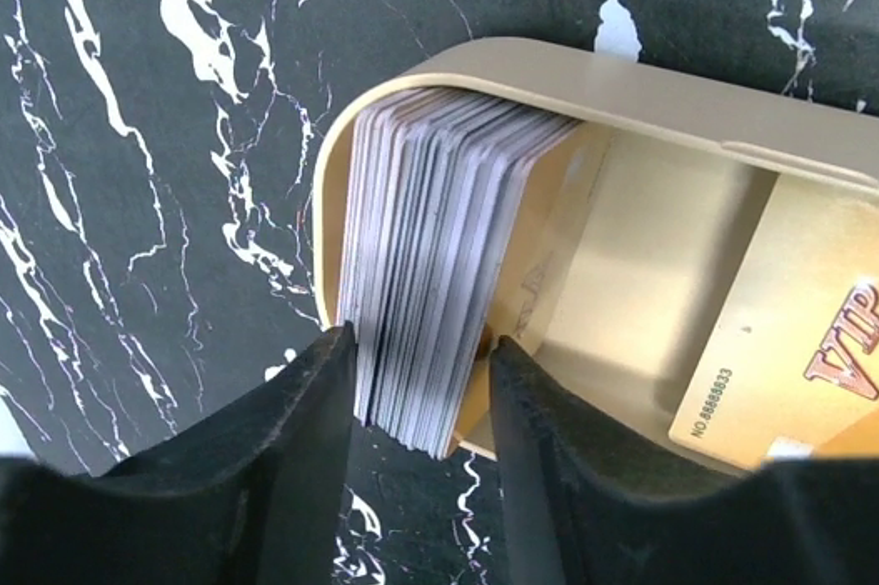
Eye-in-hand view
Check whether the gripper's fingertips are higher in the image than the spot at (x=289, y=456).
Yes.
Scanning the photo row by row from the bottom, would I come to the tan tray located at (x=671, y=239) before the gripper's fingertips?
No.
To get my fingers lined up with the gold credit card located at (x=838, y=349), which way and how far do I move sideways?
Right by 0.094 meters.
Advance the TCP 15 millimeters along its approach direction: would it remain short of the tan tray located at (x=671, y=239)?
Yes.
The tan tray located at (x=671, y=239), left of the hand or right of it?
Right.
